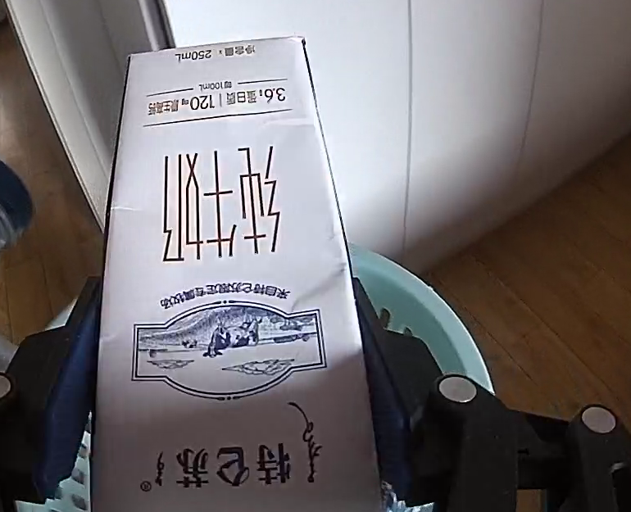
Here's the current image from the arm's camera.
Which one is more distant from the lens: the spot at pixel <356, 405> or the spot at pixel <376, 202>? spot at pixel <376, 202>
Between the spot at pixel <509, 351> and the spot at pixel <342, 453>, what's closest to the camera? spot at pixel <342, 453>
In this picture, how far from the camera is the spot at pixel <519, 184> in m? 1.177
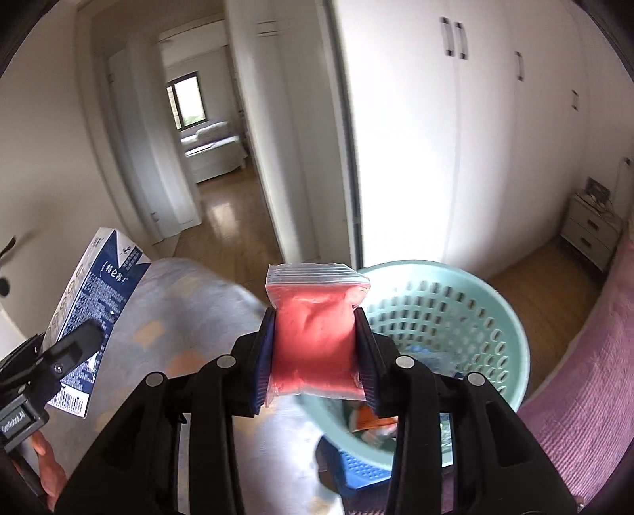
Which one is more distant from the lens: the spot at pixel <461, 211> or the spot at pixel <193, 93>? spot at pixel <193, 93>
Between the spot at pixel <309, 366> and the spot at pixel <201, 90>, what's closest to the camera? spot at pixel <309, 366>
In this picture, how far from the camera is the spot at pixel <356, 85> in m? 0.409
